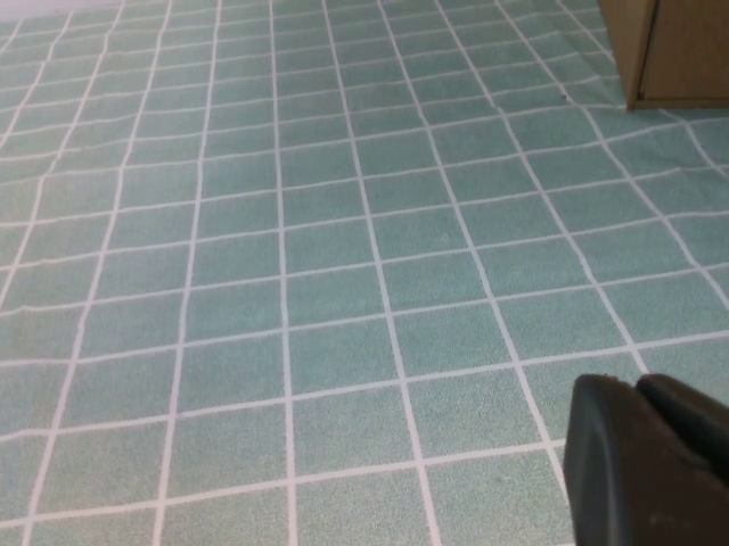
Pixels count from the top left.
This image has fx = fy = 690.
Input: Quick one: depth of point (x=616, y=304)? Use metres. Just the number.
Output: 0.285
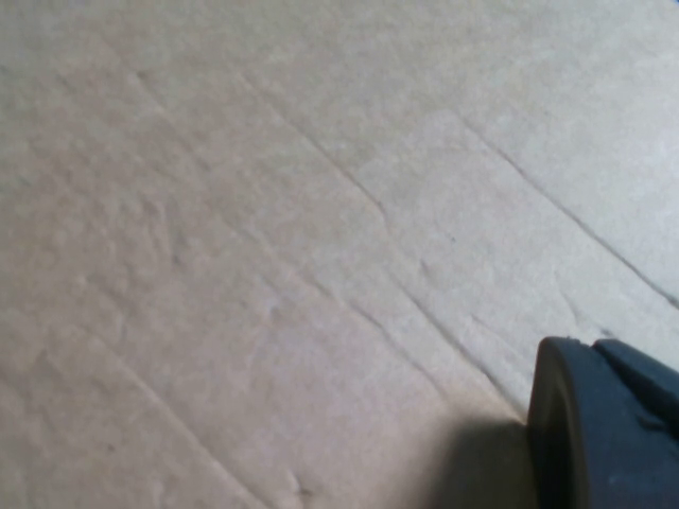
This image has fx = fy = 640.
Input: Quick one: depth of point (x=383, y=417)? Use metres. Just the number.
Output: 0.133
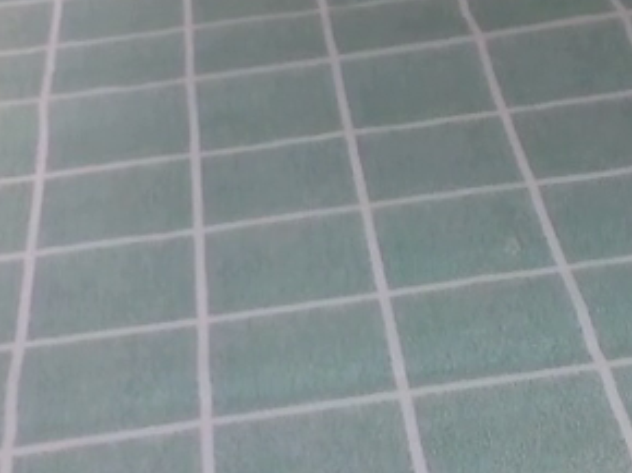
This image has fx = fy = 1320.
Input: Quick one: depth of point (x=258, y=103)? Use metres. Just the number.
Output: 0.391
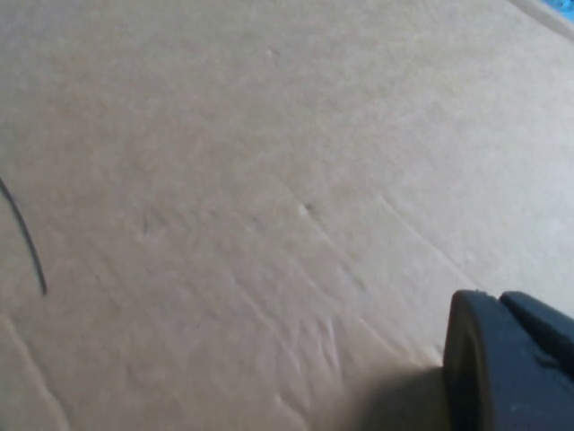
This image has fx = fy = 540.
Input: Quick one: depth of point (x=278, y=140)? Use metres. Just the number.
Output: 0.242
